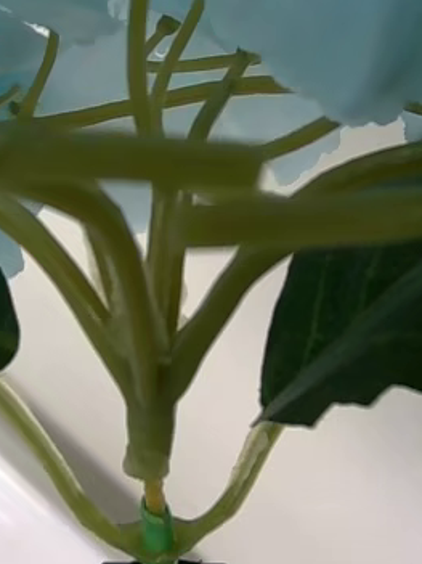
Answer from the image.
**Question:** Range to the spot at x=133, y=514?
Options: 203 millimetres | 318 millimetres
**Answer:** 318 millimetres

**Question:** Depth of the spot at x=389, y=529 from the viewer?
Options: 321 millimetres | 462 millimetres
**Answer:** 321 millimetres

**Question:** depth from camera for the spot at x=48, y=482
Options: 317 millimetres | 531 millimetres
**Answer:** 317 millimetres

